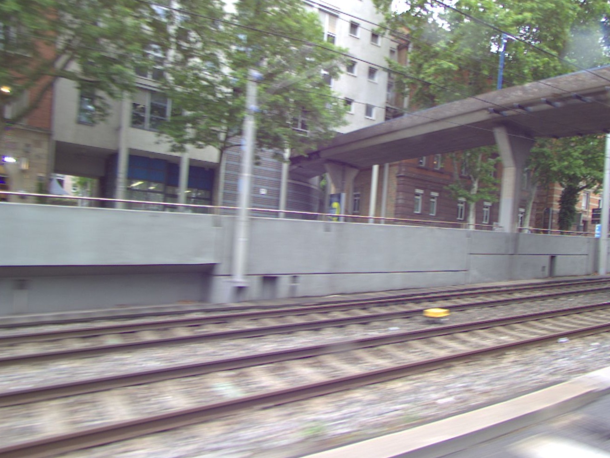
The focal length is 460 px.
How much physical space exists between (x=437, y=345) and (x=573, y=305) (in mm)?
6112

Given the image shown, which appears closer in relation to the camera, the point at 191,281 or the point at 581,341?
the point at 581,341

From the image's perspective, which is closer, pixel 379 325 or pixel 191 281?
pixel 379 325

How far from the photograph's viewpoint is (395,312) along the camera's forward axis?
10.6 meters

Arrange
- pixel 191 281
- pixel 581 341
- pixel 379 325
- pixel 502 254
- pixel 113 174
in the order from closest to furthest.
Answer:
pixel 581 341 → pixel 379 325 → pixel 191 281 → pixel 502 254 → pixel 113 174

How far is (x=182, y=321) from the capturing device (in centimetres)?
927

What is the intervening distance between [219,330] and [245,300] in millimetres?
2914

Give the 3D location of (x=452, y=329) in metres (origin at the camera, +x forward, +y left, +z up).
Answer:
(9.17, -2.96, -1.95)

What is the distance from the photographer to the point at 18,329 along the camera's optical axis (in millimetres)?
8801

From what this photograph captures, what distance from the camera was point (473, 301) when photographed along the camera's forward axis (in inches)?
482

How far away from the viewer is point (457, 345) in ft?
27.0

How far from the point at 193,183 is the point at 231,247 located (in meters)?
20.9

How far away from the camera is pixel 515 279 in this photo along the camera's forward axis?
58.0 feet

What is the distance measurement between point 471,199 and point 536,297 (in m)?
21.8

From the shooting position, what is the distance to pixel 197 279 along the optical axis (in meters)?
12.3

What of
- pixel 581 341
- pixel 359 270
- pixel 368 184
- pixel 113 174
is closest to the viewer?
pixel 581 341

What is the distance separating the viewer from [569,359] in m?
6.32

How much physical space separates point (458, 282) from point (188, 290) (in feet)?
31.4

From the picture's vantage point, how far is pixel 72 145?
2771 cm

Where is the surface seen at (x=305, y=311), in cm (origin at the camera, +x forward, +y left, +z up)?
(1097, -2, -191)

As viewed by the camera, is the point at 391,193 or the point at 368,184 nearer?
the point at 391,193

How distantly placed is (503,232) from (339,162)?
12.6 m

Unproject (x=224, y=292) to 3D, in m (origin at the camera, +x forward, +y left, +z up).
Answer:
(11.77, 2.09, -1.57)
